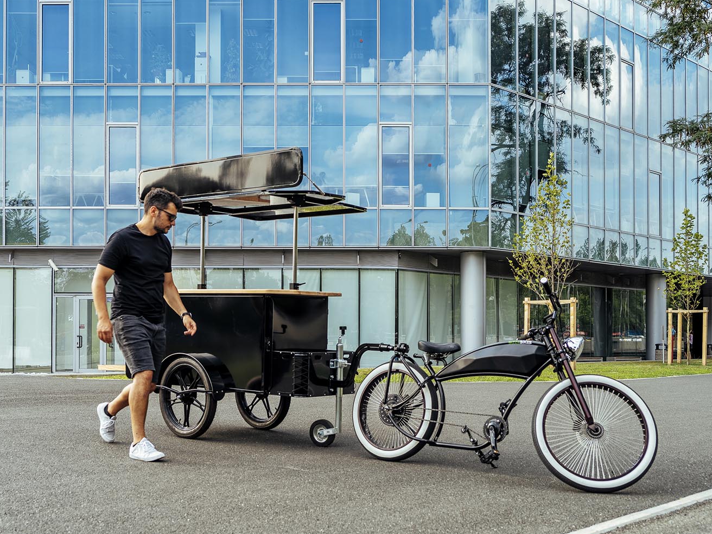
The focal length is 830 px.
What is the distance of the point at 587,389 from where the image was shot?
5688 mm

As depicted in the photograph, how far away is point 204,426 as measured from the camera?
24.2ft

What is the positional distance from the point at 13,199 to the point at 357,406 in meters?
20.4

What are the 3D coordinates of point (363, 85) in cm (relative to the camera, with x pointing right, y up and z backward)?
(21, 531, -2432)

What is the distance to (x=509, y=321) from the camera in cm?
2845

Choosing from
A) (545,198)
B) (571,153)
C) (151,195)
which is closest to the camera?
(151,195)

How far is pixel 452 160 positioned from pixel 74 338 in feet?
40.3

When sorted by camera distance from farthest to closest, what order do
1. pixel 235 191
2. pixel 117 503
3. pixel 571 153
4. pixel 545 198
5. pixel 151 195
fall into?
pixel 571 153 → pixel 545 198 → pixel 235 191 → pixel 151 195 → pixel 117 503

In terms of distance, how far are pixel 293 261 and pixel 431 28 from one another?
1765cm

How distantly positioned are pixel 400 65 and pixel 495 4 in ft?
11.5

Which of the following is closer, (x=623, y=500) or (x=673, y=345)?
(x=623, y=500)

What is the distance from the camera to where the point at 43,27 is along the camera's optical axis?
80.1 feet

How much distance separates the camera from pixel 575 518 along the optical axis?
4.75 meters

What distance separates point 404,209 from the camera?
2413 centimetres

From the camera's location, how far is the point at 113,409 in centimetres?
712

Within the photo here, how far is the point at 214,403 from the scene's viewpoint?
7.36 m

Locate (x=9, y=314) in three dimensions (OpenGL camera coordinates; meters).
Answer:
(-10.31, -1.41, -24.67)

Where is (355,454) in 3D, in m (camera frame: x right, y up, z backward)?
(0.00, -1.56, -6.91)

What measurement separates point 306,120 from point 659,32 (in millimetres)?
12360

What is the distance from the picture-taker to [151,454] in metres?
6.33

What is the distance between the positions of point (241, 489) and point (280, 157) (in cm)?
330

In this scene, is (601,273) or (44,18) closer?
(44,18)

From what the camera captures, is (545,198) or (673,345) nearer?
(545,198)
